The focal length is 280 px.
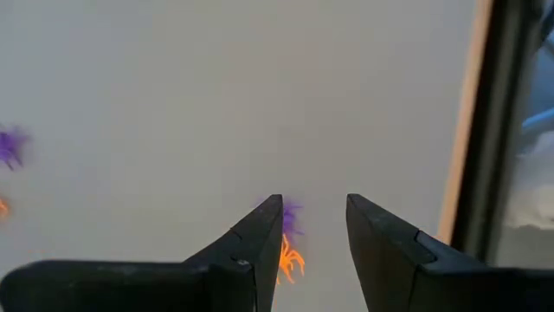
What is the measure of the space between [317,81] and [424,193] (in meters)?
0.098

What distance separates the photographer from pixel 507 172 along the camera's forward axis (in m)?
0.171

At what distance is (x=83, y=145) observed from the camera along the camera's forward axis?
0.191 meters

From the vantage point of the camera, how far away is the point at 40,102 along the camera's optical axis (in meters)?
0.191

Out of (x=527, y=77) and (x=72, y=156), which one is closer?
(x=527, y=77)

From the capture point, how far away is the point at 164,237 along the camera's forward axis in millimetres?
193

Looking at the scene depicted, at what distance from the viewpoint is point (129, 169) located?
0.623ft

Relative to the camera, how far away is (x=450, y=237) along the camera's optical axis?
18.0 centimetres

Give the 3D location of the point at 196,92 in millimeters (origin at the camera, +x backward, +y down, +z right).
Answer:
(-182, -43, -54)

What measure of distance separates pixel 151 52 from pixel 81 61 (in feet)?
0.163

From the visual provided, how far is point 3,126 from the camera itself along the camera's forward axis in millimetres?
194

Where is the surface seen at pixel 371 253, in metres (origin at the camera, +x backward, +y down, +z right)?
(-0.078, 0.027, 0.026)

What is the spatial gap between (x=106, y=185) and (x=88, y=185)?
0.013 meters

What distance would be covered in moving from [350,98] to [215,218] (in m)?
0.118

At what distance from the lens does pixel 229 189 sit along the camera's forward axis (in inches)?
7.32
